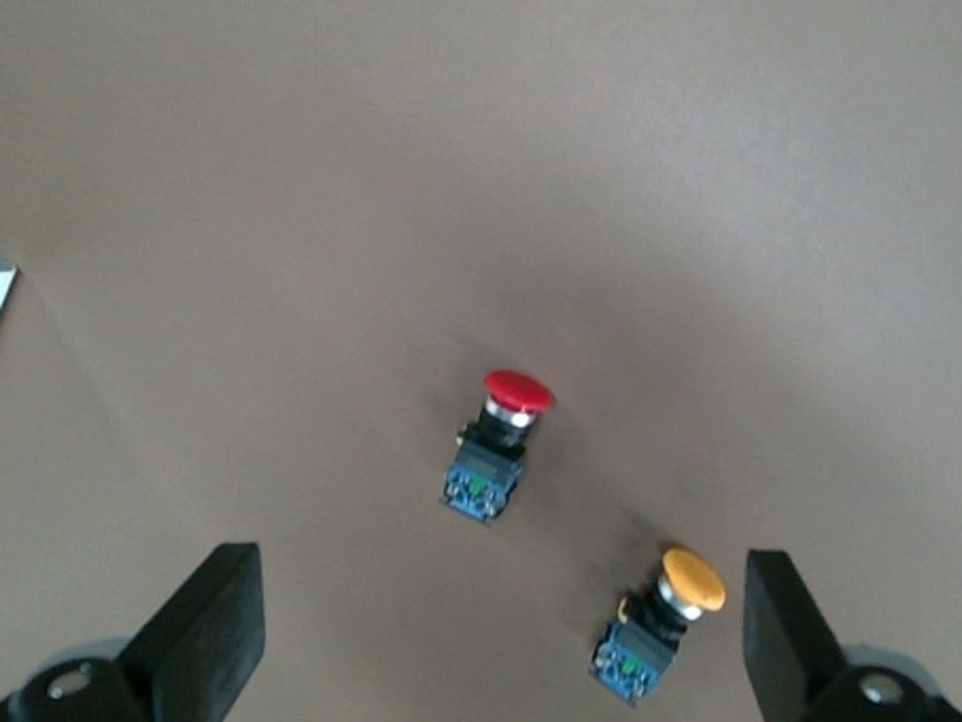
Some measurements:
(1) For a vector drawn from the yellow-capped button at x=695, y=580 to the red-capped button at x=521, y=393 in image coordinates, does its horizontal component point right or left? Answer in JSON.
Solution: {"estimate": "left"}
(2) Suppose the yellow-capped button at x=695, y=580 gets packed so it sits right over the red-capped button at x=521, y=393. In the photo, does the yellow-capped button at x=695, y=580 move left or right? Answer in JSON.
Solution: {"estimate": "left"}
